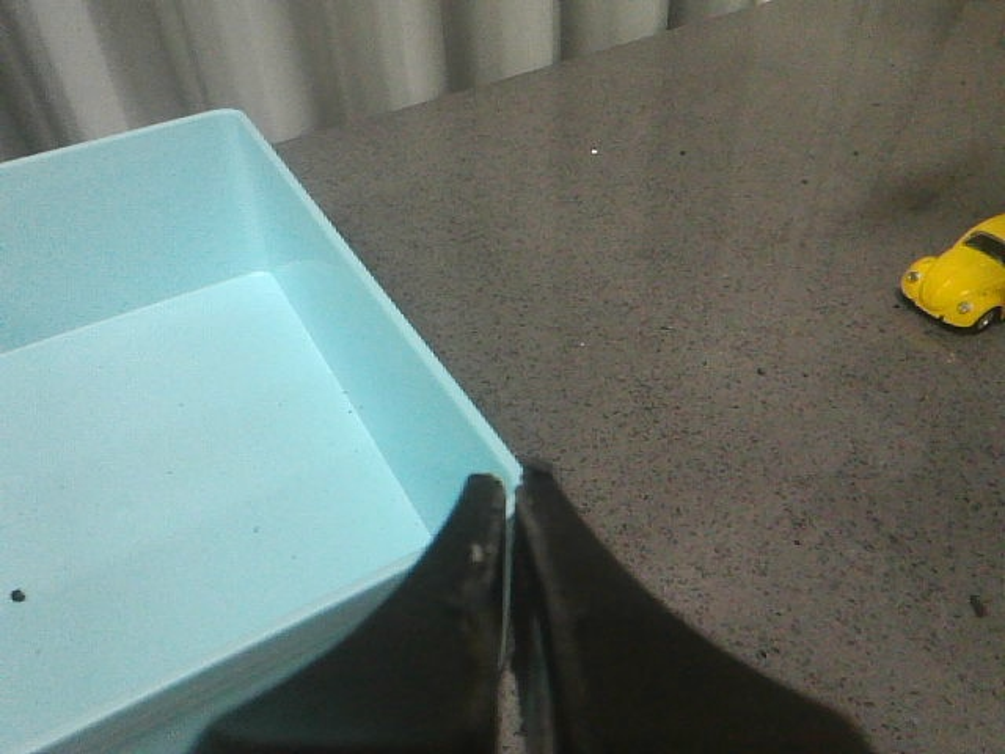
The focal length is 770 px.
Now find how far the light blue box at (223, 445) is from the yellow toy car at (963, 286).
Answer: ~14.9 inches
